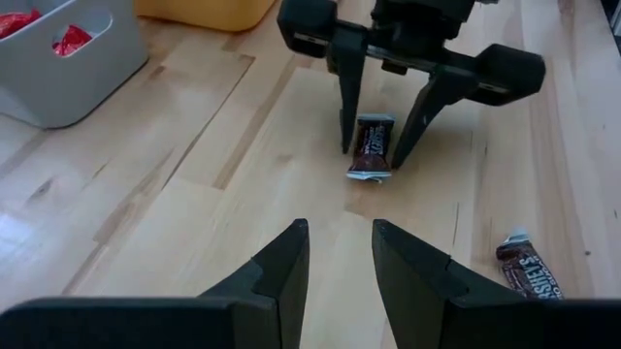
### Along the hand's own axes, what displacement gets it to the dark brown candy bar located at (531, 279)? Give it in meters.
0.121 meters to the right, 0.066 meters down, 0.059 meters forward

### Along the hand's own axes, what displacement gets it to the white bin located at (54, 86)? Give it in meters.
0.208 meters to the left, 0.039 meters up, 0.149 meters forward

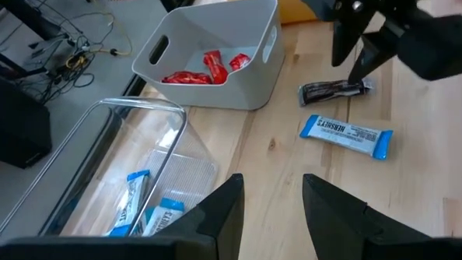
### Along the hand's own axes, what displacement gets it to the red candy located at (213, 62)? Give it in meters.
0.068 meters to the left, 0.035 meters up, 0.302 meters forward

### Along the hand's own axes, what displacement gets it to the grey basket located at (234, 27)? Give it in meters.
0.037 meters to the left, 0.086 meters up, 0.331 meters forward

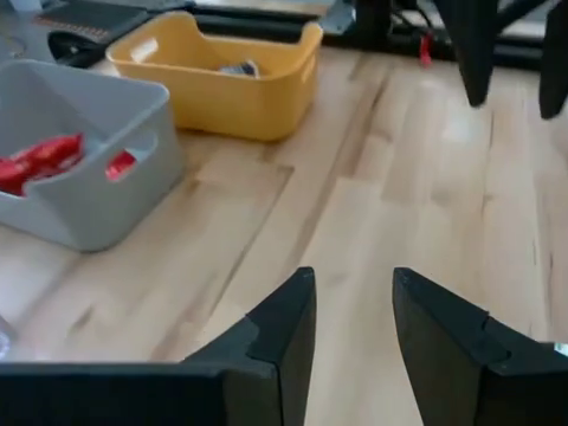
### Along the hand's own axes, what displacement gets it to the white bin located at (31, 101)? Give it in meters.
0.304 meters to the left, 0.034 meters up, 0.303 meters forward

